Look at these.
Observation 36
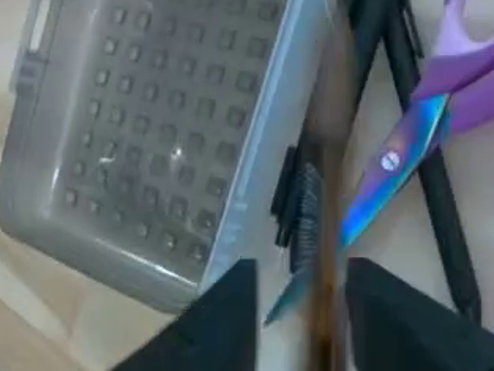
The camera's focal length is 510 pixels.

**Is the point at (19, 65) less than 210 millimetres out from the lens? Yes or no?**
No.

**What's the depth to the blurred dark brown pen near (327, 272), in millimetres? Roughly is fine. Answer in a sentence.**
The blurred dark brown pen near (327, 272) has a depth from the camera of 202 millimetres.

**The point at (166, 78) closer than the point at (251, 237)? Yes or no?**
No.

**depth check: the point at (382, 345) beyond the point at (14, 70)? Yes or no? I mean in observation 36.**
No.

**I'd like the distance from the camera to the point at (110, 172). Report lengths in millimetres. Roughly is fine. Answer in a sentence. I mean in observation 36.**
The point at (110, 172) is at a depth of 295 millimetres.

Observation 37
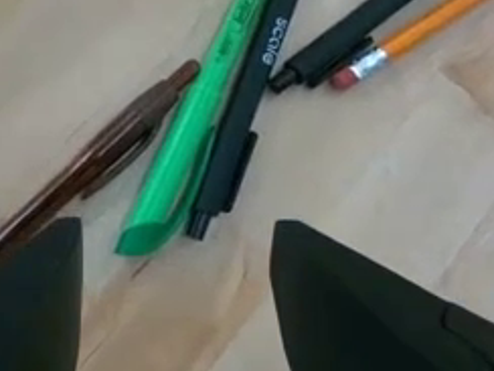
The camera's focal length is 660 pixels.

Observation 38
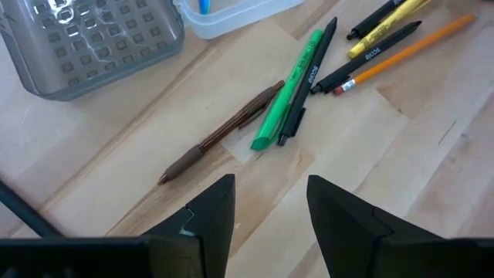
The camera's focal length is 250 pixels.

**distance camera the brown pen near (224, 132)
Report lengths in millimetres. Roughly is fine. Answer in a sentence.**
The estimated depth of the brown pen near (224, 132) from the camera is 226 millimetres.

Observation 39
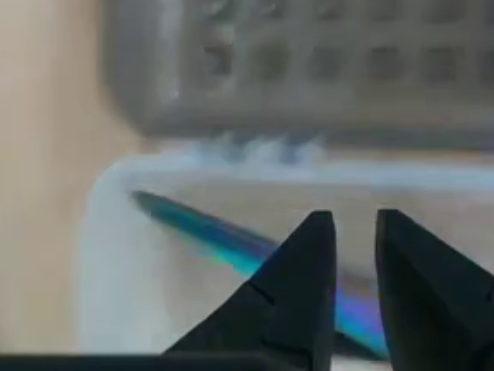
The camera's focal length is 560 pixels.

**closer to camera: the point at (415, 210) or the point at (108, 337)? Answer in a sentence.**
Checking the point at (415, 210) against the point at (108, 337), the one with less depth is the point at (415, 210).

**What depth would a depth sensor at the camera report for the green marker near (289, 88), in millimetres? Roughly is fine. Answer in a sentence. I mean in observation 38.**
The camera sees the green marker near (289, 88) at a depth of 233 millimetres.

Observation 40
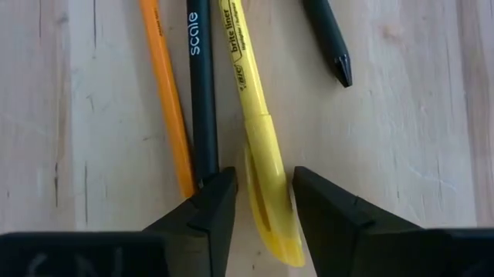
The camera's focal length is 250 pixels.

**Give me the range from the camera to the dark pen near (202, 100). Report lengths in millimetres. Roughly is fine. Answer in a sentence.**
The image puts the dark pen near (202, 100) at a depth of 91 millimetres.

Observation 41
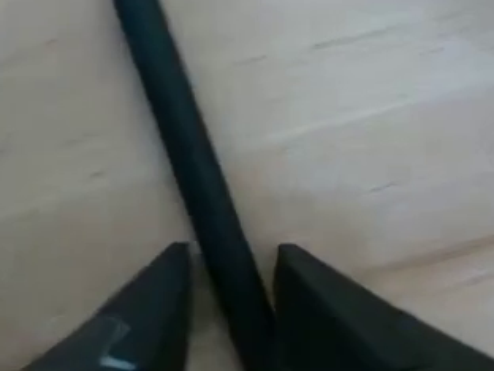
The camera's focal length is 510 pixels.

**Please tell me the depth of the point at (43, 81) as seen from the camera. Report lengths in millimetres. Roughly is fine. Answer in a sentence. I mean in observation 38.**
Judging by eye, the point at (43, 81) is 224 millimetres from the camera.

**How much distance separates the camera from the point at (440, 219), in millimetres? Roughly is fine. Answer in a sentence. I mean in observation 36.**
Along the camera's viewing axis, the point at (440, 219) is 184 millimetres out.

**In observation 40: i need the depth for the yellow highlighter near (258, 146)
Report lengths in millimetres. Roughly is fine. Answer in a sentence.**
The yellow highlighter near (258, 146) lies at roughly 87 millimetres from the camera.

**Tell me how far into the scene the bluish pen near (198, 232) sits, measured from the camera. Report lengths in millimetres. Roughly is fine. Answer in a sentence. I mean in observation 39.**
The bluish pen near (198, 232) sits 176 millimetres from the camera.

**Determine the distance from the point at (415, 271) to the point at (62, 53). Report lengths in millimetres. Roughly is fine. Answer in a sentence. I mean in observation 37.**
The estimated distance from the point at (62, 53) to the point at (415, 271) is 147 millimetres.

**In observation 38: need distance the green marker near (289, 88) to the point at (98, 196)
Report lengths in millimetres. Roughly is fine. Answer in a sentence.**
distance from the green marker near (289, 88) to the point at (98, 196) is roughly 192 millimetres

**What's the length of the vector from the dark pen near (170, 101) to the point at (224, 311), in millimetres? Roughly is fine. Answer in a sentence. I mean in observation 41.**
Measured point to point, the dark pen near (170, 101) and the point at (224, 311) are 42 millimetres apart.

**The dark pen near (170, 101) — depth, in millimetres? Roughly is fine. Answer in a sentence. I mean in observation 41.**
The dark pen near (170, 101) is at a depth of 97 millimetres.

